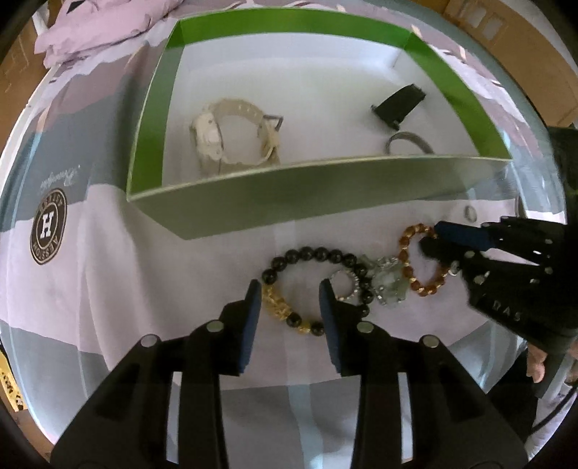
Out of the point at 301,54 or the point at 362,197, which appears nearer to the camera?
the point at 362,197

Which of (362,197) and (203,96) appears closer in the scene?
(362,197)

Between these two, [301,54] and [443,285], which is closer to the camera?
[443,285]

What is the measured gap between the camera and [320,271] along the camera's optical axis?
14.5 centimetres

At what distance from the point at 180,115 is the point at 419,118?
25.2cm

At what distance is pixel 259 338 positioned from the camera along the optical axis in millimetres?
129

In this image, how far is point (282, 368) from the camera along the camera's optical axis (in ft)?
0.406

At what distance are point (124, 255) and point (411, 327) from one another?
0.210 metres

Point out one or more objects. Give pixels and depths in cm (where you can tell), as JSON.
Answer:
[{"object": "bedspread", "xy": [94, 288]}, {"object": "green box", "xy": [253, 202], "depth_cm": 10.7}, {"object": "round dark-brown badge", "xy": [48, 231]}]

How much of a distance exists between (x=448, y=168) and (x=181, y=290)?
191 mm

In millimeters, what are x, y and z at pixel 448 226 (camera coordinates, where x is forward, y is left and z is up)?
(149, -130, 3)

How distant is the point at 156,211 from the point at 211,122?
6.7 cm

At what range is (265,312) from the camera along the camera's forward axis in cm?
13.4

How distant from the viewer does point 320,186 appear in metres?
0.105

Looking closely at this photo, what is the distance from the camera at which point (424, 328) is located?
0.138 m

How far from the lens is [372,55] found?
20.4 centimetres

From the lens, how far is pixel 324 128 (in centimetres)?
17.7

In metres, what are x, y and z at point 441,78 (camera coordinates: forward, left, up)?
(0.160, -0.170, 0.170)
